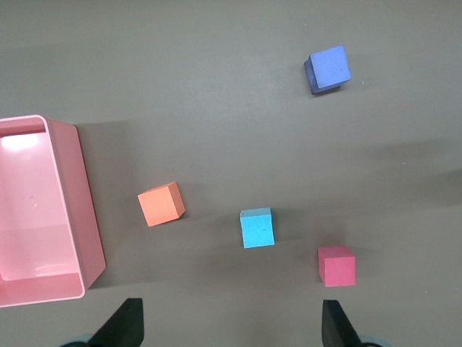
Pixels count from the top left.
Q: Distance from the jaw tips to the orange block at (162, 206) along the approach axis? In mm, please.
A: 392mm
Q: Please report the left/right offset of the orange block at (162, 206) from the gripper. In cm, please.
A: left 15.6cm
